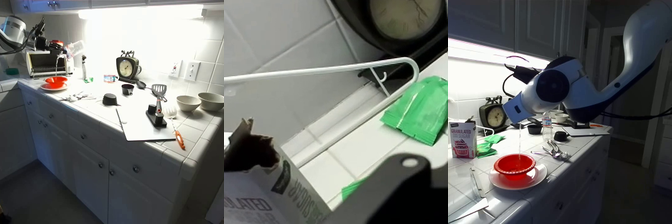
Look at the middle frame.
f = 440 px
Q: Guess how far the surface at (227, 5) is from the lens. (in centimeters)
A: About 54.3 centimeters
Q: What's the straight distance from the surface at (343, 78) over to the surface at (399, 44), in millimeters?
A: About 94 millimeters
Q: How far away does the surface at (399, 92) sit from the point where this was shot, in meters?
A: About 0.603 meters
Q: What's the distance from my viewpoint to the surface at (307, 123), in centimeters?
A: About 64.8 centimeters
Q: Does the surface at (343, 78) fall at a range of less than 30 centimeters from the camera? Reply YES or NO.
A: NO
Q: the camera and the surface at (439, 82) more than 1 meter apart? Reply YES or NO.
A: NO
